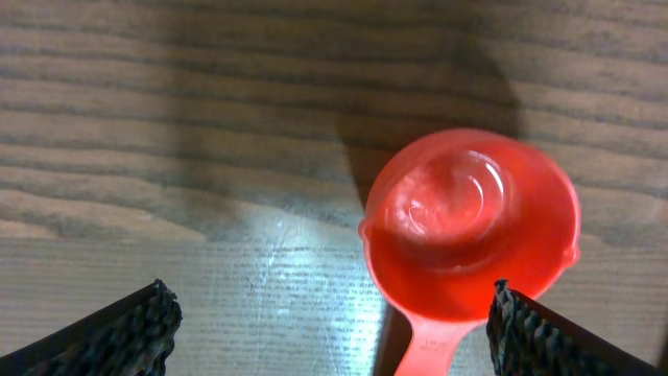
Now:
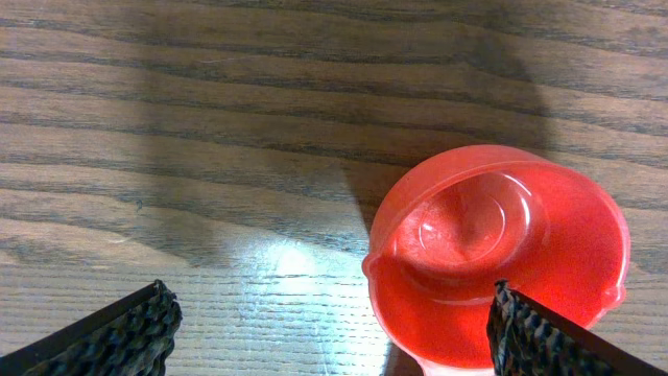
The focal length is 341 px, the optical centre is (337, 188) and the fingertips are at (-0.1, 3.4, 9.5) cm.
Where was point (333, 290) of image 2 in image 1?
[333, 261]
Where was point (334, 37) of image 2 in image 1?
[335, 40]
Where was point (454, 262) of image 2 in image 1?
[439, 234]
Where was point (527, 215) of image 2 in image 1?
[502, 193]
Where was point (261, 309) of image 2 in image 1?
[270, 279]
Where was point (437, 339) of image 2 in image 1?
[425, 299]
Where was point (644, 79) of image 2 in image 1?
[600, 76]
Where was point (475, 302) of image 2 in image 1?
[458, 269]
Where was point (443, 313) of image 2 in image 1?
[430, 279]
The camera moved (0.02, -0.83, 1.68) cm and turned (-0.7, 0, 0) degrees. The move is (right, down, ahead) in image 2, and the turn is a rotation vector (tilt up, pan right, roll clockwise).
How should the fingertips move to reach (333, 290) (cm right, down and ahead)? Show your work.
Same point in image 1: (333, 261)
Lens distortion: small
Corrected for the turn = (333, 261) rotated by (0.7, 0, 0) degrees = (333, 257)
Parallax in y = 257 - 290 = -33 px
Pixels from centre = 257 - 188 = 69 px
Depth = (focal length * move down - pixels from centre * move ahead) / parallax = (341 * (-0.83) - 69 * 1.68) / (-33) = (-283.03 - 115.92) / (-33) = -398.95 / (-33) = 12.1 cm
Right of the camera = (x - centre x) * depth / focal length = (333 - 337) * 12.1 / 341 = -0.1 cm
Down from the camera = (y - centre y) * depth / focal length = (290 - 188) * 12.1 / 341 = 3.6 cm
From the fingertips = (right, down, depth) - fingertips = (-0.1, 3.6, 12.1) - (-0.1, 3.4, 9.5) = (0.0, 0.2, 2.6) cm
Is that point where the fingertips would close? no
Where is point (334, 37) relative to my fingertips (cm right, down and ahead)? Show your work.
Same point in image 1: (335, 40)
Lens distortion: small
Corrected for the turn = (335, 40) rotated by (0.7, 0, 0) degrees = (335, 35)
Parallax in y = 35 - 37 = -2 px, too small to triangulate
Depth by eye ≈ 10.0 cm
Right of the camera = (x - centre x) * depth / focal length = (334 - 337) * 10.0 / 341 = -0.1 cm
Down from the camera = (y - centre y) * depth / focal length = (37 - 188) * 10.0 / 341 = -4.4 cm
From the fingertips = (right, down, depth) - fingertips = (-0.1, -4.4, 10.0) - (-0.1, 3.4, 9.5) = (0.0, -7.8, 0.5) cm
Is that point where the fingertips would close? no
